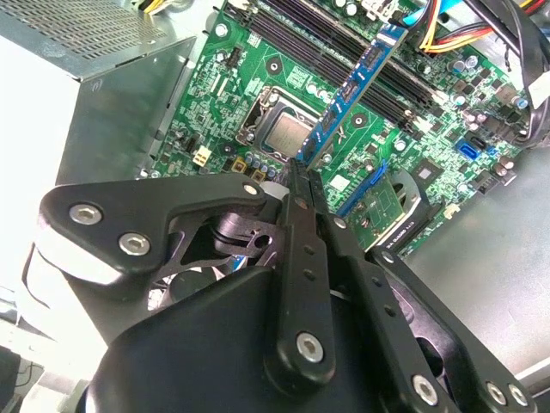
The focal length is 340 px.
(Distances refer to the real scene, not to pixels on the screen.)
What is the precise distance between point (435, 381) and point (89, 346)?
72mm

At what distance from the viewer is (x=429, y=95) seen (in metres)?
0.23

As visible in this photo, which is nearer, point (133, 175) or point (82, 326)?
point (82, 326)

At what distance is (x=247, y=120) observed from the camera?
0.26 meters

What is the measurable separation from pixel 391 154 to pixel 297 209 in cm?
17.3

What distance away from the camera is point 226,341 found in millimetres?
67

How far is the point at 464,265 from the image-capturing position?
0.859 feet

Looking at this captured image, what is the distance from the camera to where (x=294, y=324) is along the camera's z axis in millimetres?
69

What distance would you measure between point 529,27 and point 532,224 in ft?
0.42

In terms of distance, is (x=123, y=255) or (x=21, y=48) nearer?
(x=123, y=255)

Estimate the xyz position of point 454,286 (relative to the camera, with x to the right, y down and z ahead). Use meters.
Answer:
(0.139, 0.064, 0.261)

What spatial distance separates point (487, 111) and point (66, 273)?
27.7 centimetres

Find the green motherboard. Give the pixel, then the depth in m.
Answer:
(284, 78), 0.248 m

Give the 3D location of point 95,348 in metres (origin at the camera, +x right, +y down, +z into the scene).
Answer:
(-0.035, 0.028, 0.066)

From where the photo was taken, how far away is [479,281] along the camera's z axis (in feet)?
0.80

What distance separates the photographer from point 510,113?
0.24 metres

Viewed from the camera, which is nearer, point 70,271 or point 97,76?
point 70,271

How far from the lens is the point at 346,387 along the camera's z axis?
0.07 m
